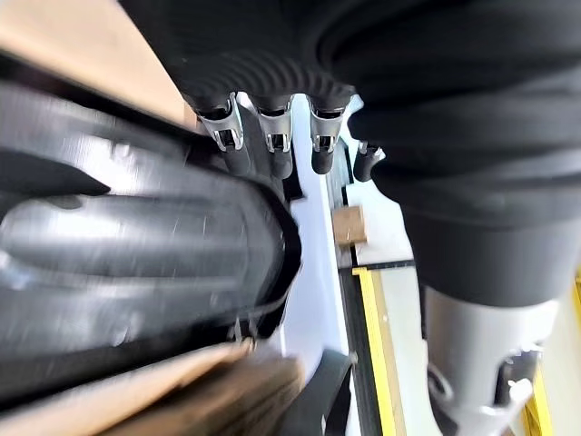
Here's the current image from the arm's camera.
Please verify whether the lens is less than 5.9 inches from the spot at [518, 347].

yep

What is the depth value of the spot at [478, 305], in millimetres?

61

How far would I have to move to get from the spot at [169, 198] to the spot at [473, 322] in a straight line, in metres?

0.178

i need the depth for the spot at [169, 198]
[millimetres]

186

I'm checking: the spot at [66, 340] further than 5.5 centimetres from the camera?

yep

